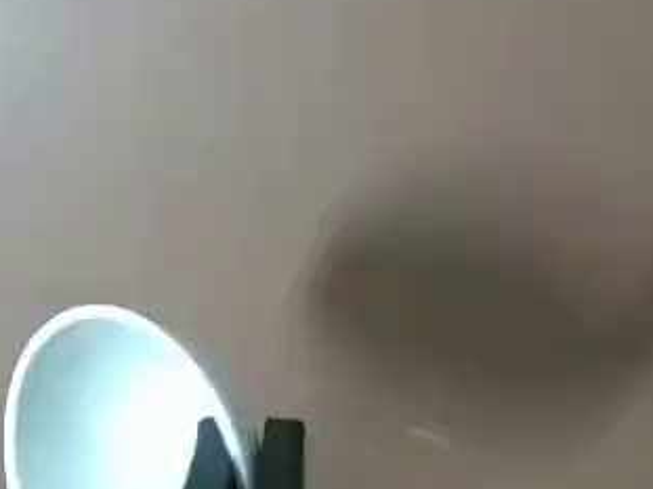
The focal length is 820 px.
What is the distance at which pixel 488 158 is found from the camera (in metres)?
0.18

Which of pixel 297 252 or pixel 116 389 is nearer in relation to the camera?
pixel 116 389

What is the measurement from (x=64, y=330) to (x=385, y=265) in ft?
0.26

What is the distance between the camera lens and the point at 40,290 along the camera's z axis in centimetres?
23.1

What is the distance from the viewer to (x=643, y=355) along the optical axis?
19.6cm

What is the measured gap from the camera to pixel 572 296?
0.19 meters

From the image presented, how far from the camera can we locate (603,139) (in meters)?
0.18

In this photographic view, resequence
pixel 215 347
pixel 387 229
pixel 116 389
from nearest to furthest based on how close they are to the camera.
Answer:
pixel 116 389, pixel 387 229, pixel 215 347

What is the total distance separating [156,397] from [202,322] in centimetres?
5.4

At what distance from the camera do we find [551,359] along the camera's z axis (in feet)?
0.66

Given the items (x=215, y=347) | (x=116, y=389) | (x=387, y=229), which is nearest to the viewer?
(x=116, y=389)

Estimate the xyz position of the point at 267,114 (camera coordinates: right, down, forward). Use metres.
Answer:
(-0.014, -0.031, 0.193)

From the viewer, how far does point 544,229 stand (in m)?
0.19

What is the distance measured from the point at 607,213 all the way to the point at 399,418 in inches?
3.03

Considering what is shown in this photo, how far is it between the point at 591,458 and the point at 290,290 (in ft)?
0.28

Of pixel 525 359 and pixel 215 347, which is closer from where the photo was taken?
pixel 525 359

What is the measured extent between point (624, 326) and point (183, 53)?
0.12 metres

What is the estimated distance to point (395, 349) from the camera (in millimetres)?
211

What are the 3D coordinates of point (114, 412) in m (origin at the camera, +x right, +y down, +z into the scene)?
(-0.044, 0.035, 0.171)

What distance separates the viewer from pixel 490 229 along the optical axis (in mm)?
192

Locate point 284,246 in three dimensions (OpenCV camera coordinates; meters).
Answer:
(-0.011, 0.000, 0.207)

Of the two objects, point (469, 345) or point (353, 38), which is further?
point (469, 345)
